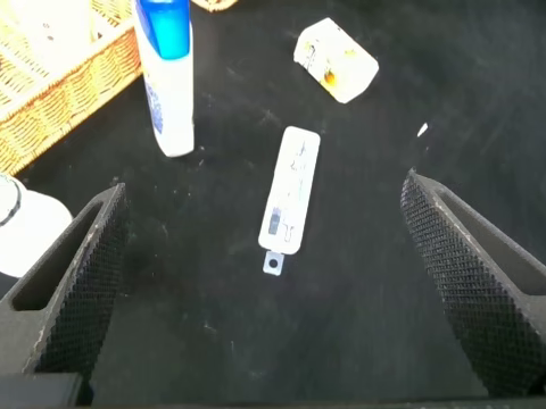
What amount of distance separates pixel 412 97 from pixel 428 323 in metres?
0.246

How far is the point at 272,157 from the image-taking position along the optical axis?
1.180 ft

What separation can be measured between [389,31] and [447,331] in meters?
0.352

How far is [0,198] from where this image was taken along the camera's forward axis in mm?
160

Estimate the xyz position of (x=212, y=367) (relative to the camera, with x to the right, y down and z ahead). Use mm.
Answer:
(-46, 123, 274)

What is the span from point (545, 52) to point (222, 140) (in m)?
0.438

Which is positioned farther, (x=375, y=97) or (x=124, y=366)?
(x=375, y=97)

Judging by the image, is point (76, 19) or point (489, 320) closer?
point (489, 320)

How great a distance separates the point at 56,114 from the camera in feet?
1.006

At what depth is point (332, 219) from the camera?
0.343m

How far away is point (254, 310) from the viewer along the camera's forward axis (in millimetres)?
297

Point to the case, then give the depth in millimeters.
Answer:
(290, 186), 348 millimeters

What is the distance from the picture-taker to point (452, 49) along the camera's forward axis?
473 millimetres

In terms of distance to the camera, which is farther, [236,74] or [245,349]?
[236,74]

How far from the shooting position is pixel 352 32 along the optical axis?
17.92 inches

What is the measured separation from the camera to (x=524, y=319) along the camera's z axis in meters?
0.076

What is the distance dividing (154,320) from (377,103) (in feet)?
1.040

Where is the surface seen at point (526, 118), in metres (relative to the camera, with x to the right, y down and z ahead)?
(0.286, -0.098, 0.445)
